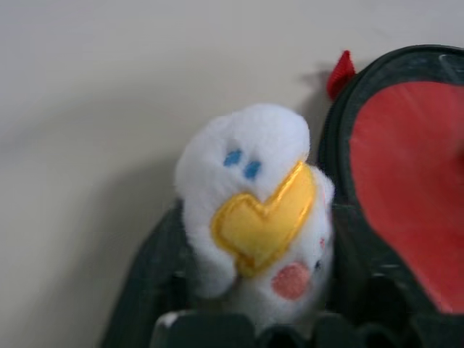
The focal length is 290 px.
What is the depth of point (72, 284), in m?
0.087
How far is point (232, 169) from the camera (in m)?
0.073
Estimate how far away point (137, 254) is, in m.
0.068
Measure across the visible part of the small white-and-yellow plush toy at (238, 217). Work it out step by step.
True size ≈ 3.9 cm
Edge pixels: (182, 216), (329, 219)
Size in the image = √((329 - 182)² + (219 - 216)²) = 147 px
